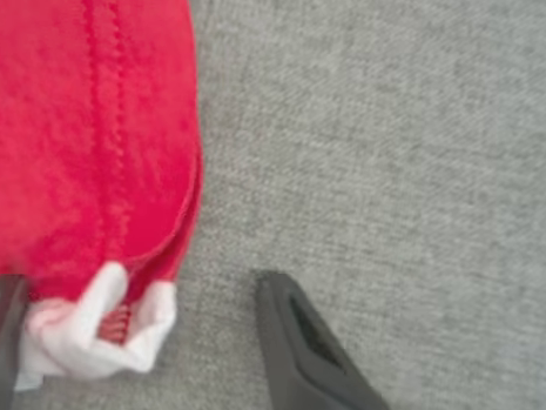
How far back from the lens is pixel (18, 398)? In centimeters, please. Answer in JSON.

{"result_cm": 8.5}

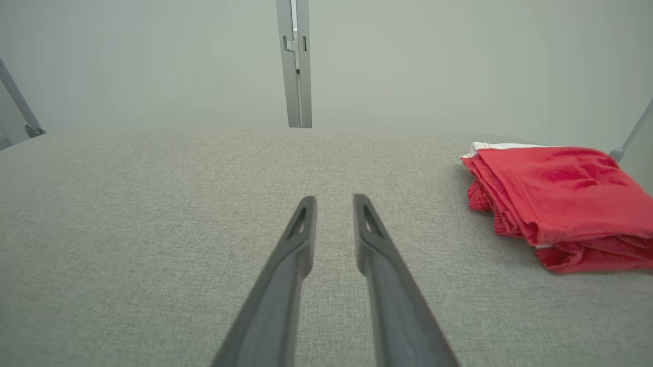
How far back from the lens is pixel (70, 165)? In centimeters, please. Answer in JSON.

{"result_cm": 35.4}

